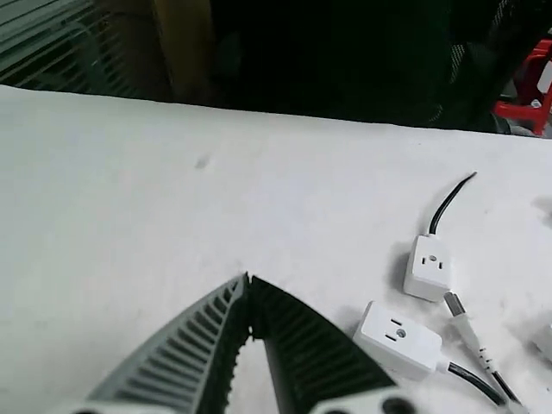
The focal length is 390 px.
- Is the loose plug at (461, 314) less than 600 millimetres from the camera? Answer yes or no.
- yes
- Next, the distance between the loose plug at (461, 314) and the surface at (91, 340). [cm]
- It comes to 24.1 centimetres.
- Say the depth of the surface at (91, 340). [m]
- Somewhere near 0.255 metres.
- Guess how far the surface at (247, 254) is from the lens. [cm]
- It's 31.3 centimetres away.
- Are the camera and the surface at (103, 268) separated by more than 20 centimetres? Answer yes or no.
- yes
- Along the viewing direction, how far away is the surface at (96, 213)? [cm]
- Depth: 34.3 centimetres.
